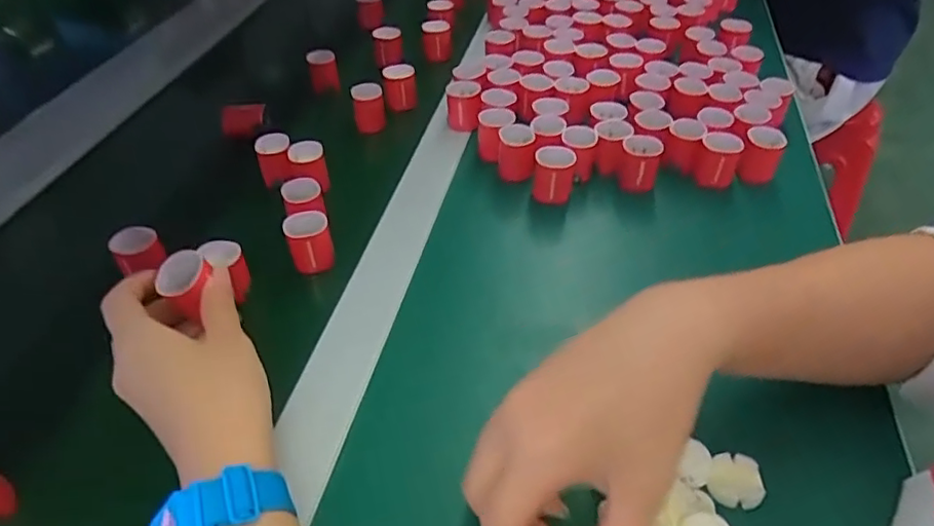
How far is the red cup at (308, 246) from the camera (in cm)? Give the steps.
Endpoints: (301, 211), (316, 274)
Physical size: about 4.6 cm
Apparent size = sqrt((316 - 301)^2 + (274 - 211)^2) = 65 px
Focal length: about 620 px
Depth = focal length * physical size / apparent size = 620 * 4.6 / 65 = 43.9 cm
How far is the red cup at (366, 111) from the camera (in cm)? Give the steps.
Endpoints: (365, 82), (373, 133)
Physical size: about 4.8 cm
Apparent size = sqrt((373 - 365)^2 + (133 - 82)^2) = 52 px
Depth = focal length * physical size / apparent size = 620 * 4.8 / 52 = 57.2 cm
